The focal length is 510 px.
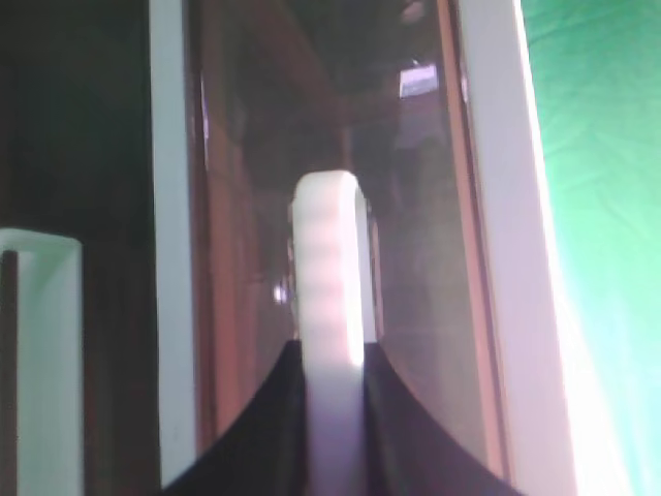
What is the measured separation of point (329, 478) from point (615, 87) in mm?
349

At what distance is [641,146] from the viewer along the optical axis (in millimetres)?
339

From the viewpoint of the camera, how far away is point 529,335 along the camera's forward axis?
11.7 cm

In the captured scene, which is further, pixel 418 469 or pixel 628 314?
pixel 628 314

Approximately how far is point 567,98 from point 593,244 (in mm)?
102

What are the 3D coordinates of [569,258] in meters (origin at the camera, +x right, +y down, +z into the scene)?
(0.154, 0.019, 0.333)

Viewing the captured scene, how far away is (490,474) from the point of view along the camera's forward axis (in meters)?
0.067

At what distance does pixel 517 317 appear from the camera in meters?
0.118

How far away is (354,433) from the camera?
0.095 meters

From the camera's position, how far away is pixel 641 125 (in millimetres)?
342

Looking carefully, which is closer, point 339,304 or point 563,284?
point 339,304

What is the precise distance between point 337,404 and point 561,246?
0.926 feet

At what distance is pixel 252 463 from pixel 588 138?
343 millimetres

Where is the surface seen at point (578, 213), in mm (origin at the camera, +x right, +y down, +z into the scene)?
(163, -10, 337)

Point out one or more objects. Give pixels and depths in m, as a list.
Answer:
- drawer [341,207]: 0.101 m

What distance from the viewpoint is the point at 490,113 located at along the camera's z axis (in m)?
0.126

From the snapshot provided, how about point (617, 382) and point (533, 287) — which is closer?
point (533, 287)

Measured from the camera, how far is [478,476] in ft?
0.222
